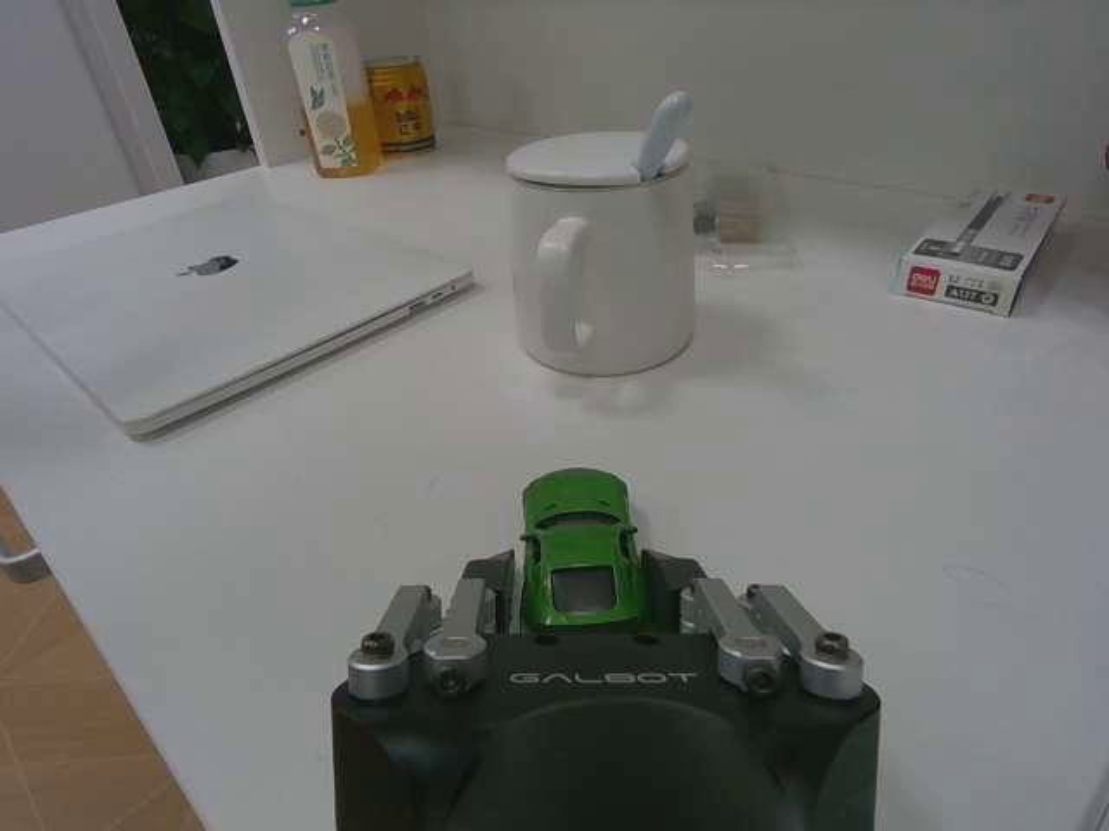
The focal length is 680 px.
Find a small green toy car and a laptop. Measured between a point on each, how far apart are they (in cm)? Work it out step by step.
Small green toy car: pixel (576, 542), depth ≈ 20.8 cm
Laptop: pixel (227, 303), depth ≈ 40.7 cm
Gap across the image ≈ 22.9 cm
Depth gap = 40.7 − 20.8 = 19.9 cm
Distance = √(gap across the image² + depth gap²) = √(22.9² + 19.9²) = 30.3 cm
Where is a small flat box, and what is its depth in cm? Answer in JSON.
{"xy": [983, 251], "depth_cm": 36.3}
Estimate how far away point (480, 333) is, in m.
0.38
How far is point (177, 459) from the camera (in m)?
0.30
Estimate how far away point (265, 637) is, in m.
0.22
